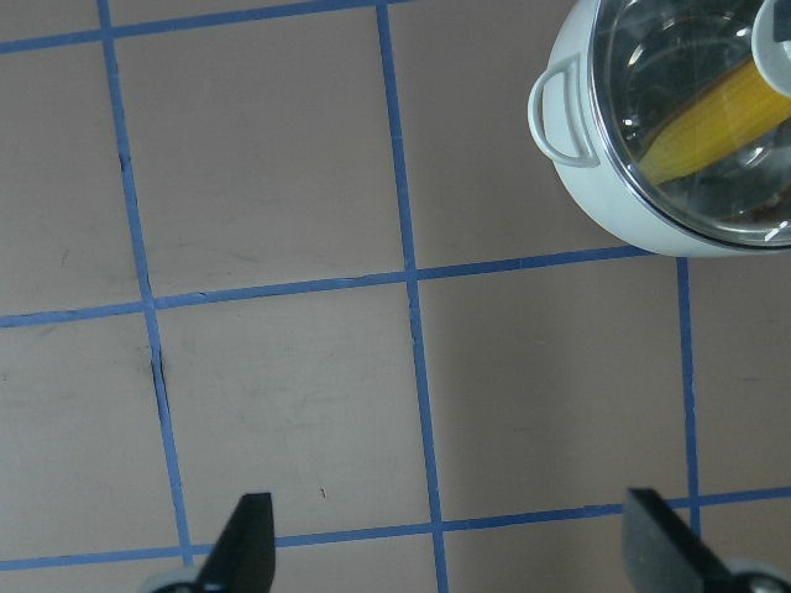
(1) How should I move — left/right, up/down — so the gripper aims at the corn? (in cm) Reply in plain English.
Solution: Jog 22.9 cm to the right and 16.6 cm up.
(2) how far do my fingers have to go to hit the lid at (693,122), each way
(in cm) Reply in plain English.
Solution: 20.1 cm to the right, 15.7 cm up and 27.0 cm forward in the gripper frame.
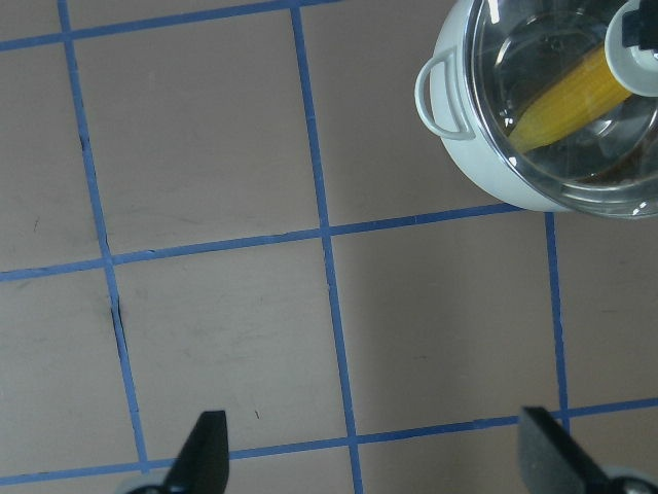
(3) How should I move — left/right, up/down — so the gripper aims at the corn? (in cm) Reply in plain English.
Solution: Jog 20.8 cm to the right and 16.5 cm up.
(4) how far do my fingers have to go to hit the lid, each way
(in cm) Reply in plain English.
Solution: 19.9 cm to the right, 13.8 cm up and 27.3 cm forward in the gripper frame.
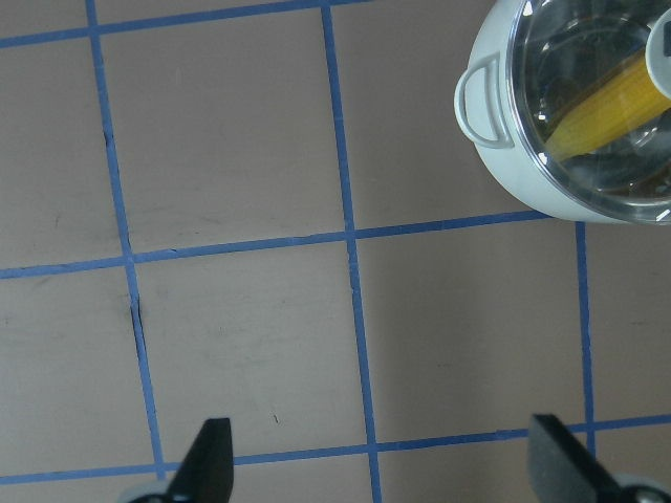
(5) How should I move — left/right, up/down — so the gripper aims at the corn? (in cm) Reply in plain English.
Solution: Jog 23.1 cm to the right and 15.8 cm up.
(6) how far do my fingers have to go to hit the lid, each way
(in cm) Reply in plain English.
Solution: 22.4 cm to the right, 19.7 cm up and 31.7 cm forward in the gripper frame.
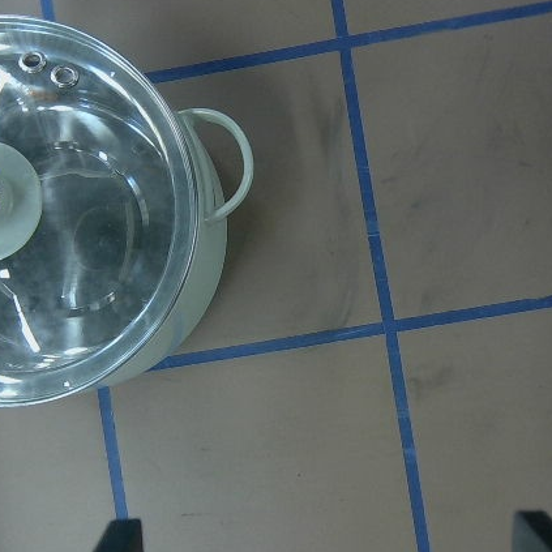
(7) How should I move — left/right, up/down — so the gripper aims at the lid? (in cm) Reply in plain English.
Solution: Jog 15.3 cm to the left and 10.2 cm up.
